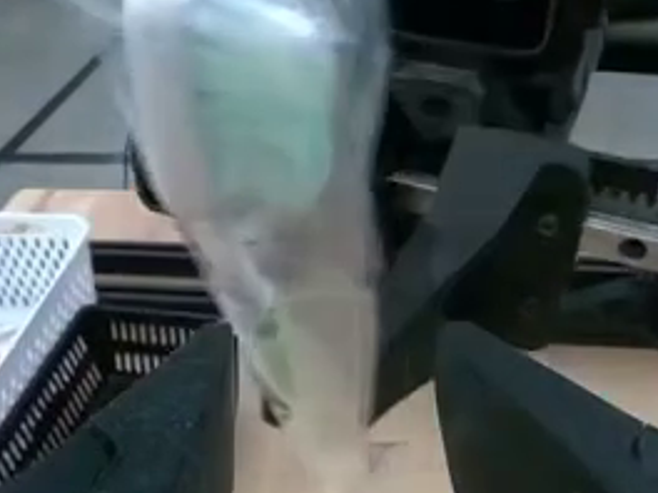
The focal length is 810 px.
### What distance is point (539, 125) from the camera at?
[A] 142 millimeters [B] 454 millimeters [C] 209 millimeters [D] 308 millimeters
C

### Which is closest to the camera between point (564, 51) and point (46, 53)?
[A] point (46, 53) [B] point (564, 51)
B

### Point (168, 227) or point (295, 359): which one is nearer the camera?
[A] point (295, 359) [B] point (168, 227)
A

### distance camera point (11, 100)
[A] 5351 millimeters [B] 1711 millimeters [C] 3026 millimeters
C

